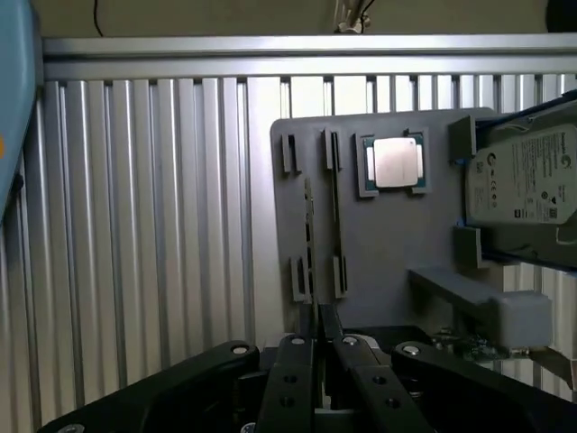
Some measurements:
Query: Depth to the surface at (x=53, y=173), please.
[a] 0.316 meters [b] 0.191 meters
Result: [a] 0.316 meters
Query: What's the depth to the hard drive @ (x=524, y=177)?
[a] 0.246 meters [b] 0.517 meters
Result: [a] 0.246 meters
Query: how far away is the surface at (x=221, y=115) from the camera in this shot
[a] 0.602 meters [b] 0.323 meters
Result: [b] 0.323 meters
